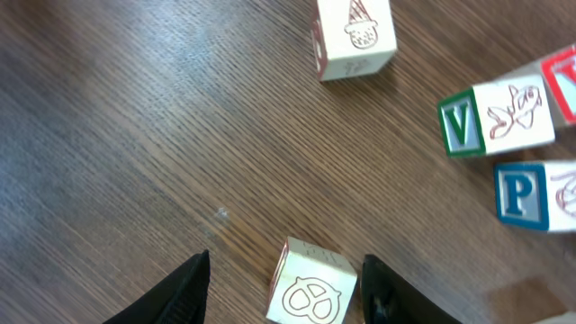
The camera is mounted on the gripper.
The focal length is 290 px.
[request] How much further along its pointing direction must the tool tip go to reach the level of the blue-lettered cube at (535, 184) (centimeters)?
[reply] ~4 cm
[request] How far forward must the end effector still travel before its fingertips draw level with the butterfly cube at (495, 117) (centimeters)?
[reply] ~5 cm
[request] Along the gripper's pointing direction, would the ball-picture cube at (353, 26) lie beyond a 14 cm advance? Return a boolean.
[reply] False
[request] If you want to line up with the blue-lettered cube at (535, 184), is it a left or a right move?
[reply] Right
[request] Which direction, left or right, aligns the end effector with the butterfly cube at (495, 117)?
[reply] Right
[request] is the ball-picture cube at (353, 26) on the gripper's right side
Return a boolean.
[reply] True
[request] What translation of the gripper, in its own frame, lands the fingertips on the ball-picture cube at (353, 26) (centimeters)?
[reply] 3 cm to the right; 7 cm up; 6 cm forward
